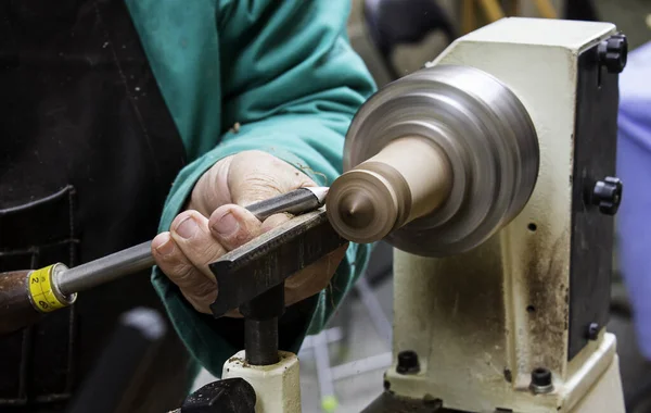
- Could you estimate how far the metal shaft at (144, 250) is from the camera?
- 101.0 cm
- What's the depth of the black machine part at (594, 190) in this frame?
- 114.0 cm
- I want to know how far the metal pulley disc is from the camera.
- 103.5 cm
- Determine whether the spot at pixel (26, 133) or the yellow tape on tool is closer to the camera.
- the yellow tape on tool
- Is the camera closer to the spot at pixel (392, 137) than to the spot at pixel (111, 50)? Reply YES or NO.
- YES
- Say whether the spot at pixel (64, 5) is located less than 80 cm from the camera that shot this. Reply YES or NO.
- NO
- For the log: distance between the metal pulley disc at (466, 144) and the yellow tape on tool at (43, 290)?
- 31.6 cm
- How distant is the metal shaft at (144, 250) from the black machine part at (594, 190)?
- 36.5 cm
